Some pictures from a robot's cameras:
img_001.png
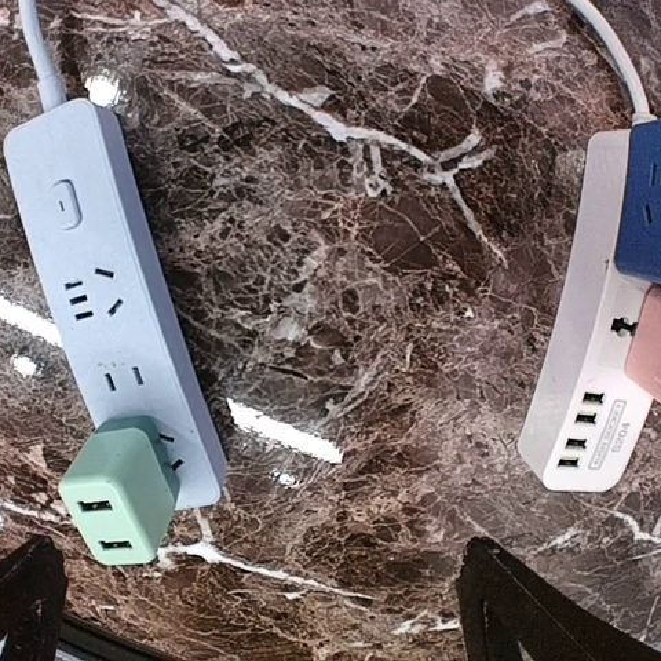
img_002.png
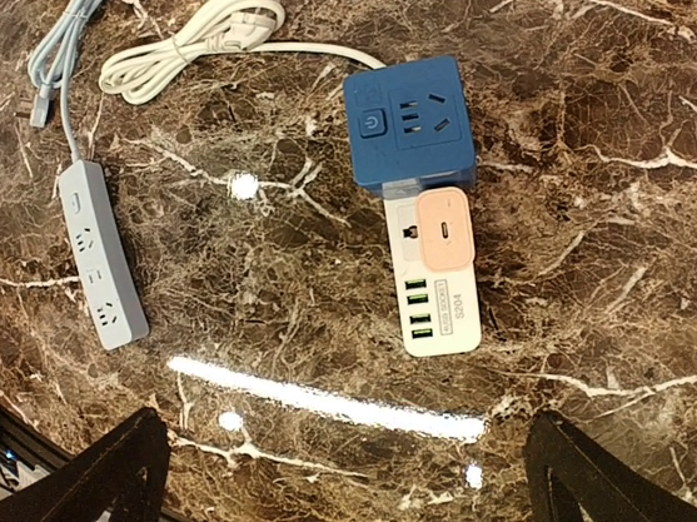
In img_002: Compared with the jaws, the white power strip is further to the left in the image.
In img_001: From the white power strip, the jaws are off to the right as seen in the photo.
